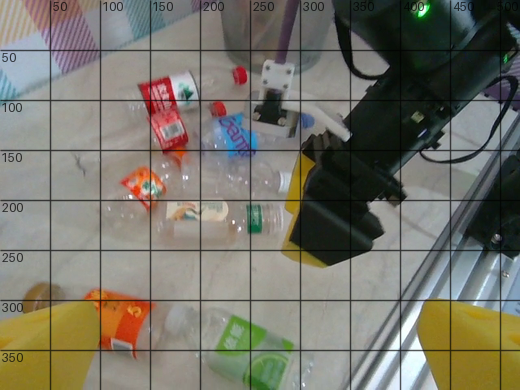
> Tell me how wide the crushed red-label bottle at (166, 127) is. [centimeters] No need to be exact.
5 centimeters.
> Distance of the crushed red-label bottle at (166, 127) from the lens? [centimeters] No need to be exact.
48 centimeters.
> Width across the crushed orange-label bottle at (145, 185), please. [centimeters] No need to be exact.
5 centimeters.
